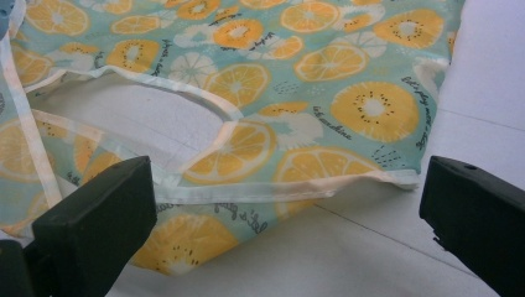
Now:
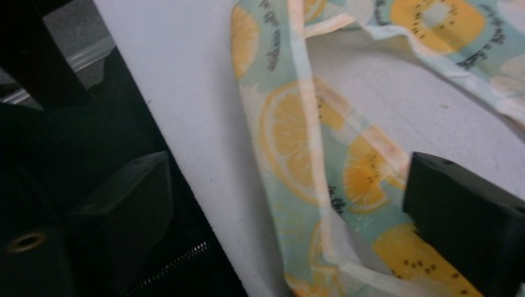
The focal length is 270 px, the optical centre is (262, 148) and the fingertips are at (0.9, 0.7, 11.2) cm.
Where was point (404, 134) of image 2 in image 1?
[122, 124]
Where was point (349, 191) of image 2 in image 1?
[79, 169]
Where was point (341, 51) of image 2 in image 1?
[84, 94]
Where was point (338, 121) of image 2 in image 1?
[63, 132]
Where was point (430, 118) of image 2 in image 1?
[139, 109]
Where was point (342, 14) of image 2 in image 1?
[59, 70]
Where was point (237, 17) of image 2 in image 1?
out of view
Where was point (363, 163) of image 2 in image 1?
[83, 149]
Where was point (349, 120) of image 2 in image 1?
[68, 128]
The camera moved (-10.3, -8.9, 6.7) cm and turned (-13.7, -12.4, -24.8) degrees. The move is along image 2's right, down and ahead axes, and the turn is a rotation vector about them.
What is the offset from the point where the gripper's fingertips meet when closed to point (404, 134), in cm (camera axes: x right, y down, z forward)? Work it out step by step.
In image 1: (122, 124)
Lens distortion: small
Without the rotation = (122, 124) rotated by (13.7, 12.4, 24.8) degrees = (217, 17)
Shift in x = 217 - 404 = -187 px
Pixels from centre = 217 - 262 = -45 px
Depth = (focal length · move right - pixels from centre · move ahead) / shift = (270 · (-10.3) - (-45) · 6.7) / (-187) = (-2781 - (-301.5)) / (-187) = -2479.5 / (-187) = 13.3 cm
Right of the camera = (x - centre x) · depth / focal length = (404 - 262) · 13.3 / 270 = 7.0 cm
Down from the camera = (y - centre y) · depth / focal length = (134 - 148) · 13.3 / 270 = -0.7 cm
Offset = (right, down, depth) - fingertips = (7.0, -0.7, 13.3) - (0.9, 0.7, 11.2) = (6.1, -1.4, 2.1) cm
Between the fingers? no
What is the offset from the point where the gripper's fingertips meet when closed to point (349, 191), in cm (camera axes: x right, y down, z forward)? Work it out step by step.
In image 1: (79, 169)
Lens distortion: small
Without the rotation = (79, 169) rotated by (13.7, 12.4, 24.8) degrees = (168, 45)
Shift in x = 168 - 349 = -181 px
Pixels from centre = 168 - 262 = -94 px
Depth = (focal length · move right - pixels from centre · move ahead) / shift = (270 · (-10.3) - (-94) · 6.7) / (-181) = (-2781 - (-629.8)) / (-181) = -2151.2 / (-181) = 11.9 cm
Right of the camera = (x - centre x) · depth / focal length = (349 - 262) · 11.9 / 270 = 3.8 cm
Down from the camera = (y - centre y) · depth / focal length = (191 - 148) · 11.9 / 270 = 1.9 cm
Offset = (right, down, depth) - fingertips = (3.8, 1.9, 11.9) - (0.9, 0.7, 11.2) = (2.9, 1.2, 0.7) cm
Between the fingers? maybe
